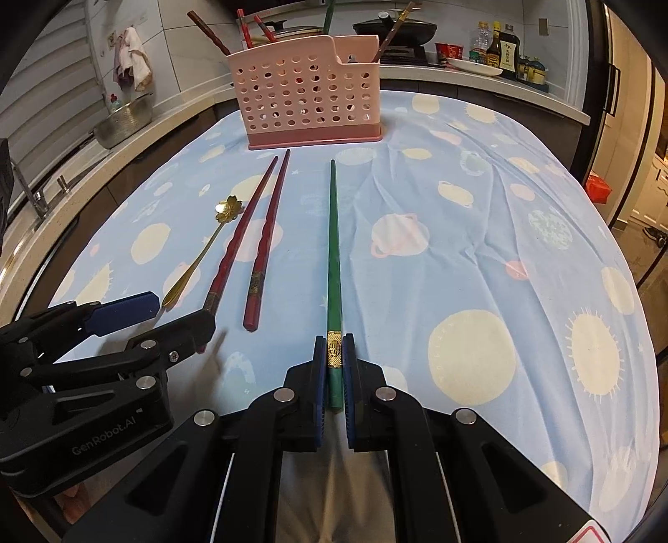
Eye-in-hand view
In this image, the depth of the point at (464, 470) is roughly 4.9 cm.
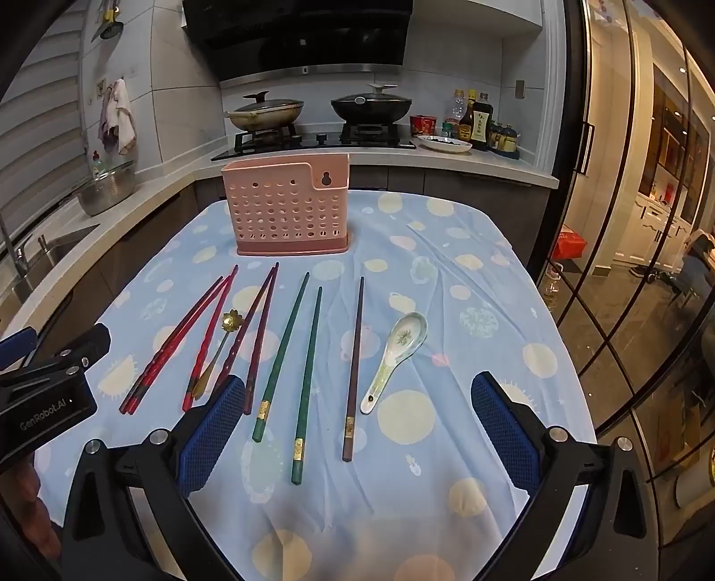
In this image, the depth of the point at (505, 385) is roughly 25.2 cm.
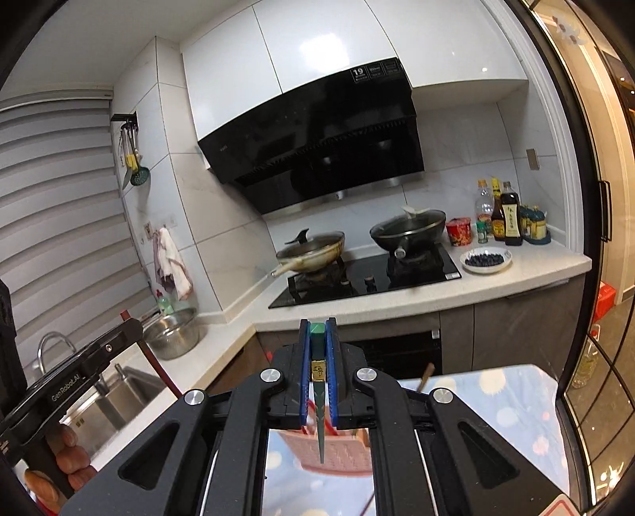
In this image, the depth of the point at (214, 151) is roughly 94.5 cm.
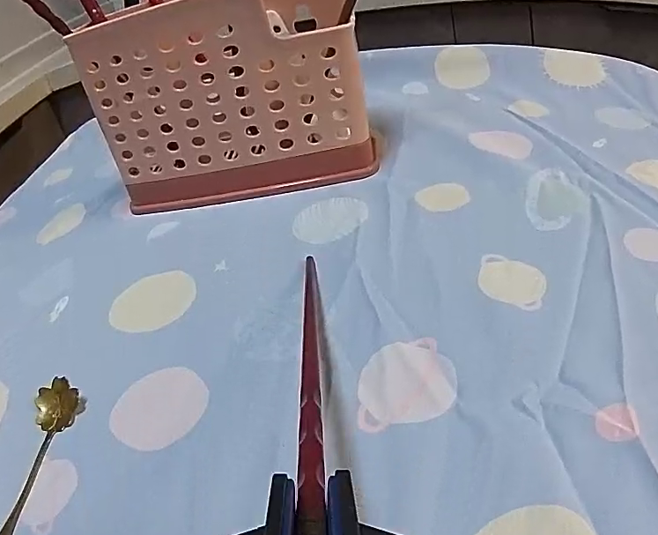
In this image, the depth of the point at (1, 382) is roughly 27.2 cm.
